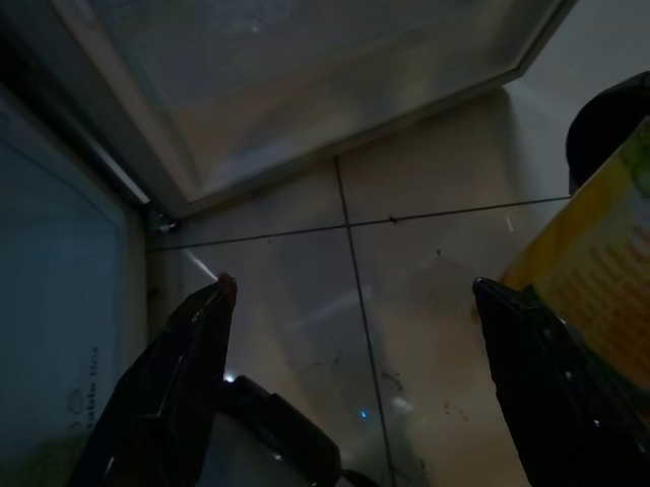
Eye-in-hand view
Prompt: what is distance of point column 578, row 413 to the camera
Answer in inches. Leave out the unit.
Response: 2.7

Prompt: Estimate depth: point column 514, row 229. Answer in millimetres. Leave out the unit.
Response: 526

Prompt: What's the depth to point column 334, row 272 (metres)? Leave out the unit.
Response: 0.516

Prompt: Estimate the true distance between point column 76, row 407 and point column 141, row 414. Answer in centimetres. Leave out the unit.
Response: 31.8

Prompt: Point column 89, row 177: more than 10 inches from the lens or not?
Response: yep

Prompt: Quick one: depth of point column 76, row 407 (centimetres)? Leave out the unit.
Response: 32.0

